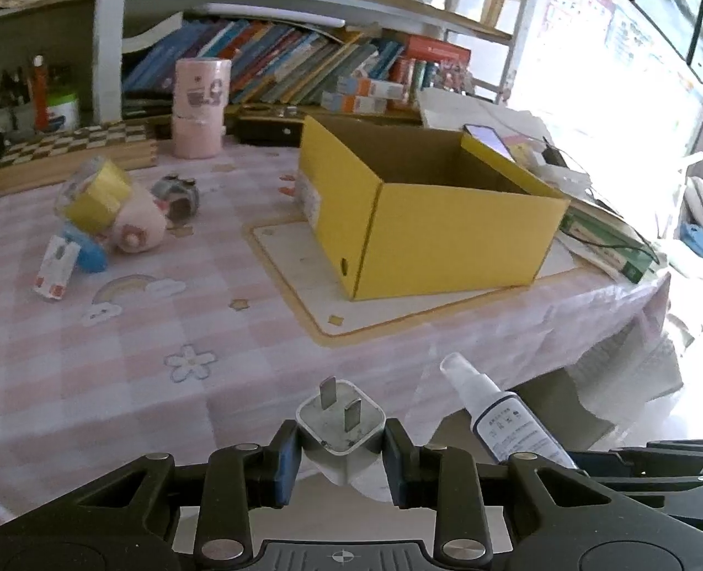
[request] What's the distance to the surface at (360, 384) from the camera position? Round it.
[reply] Looks like 0.35m.
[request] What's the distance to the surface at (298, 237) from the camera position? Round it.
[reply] Looks like 0.46m.
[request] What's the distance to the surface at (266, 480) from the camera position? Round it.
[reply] Looks like 0.09m.
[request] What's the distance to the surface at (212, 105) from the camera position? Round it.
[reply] Looks like 0.58m.
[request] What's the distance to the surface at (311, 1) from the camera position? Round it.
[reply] Looks like 0.79m.
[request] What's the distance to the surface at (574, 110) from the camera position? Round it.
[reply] Looks like 1.57m.
